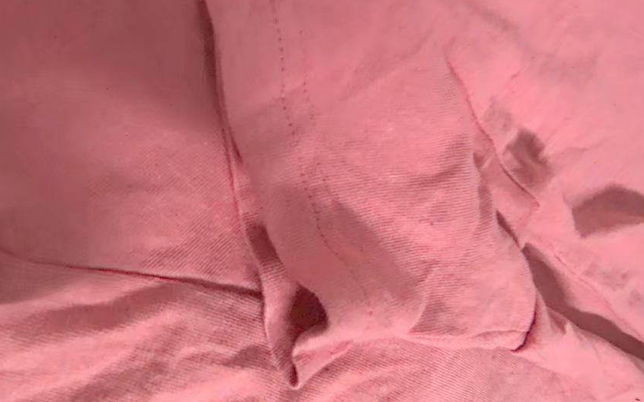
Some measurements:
Estimate how far from the lens pixel [337, 116] is.

around 13.1cm

Distance of pixel [497, 325] from the lens?

around 18.0cm

Depth to pixel [333, 40], please.

around 12.7cm

Find the distance between pixel [175, 20] and the camera.

around 11.5cm

If I'm looking through this camera, how far away is pixel [28, 228]?

around 10.7cm

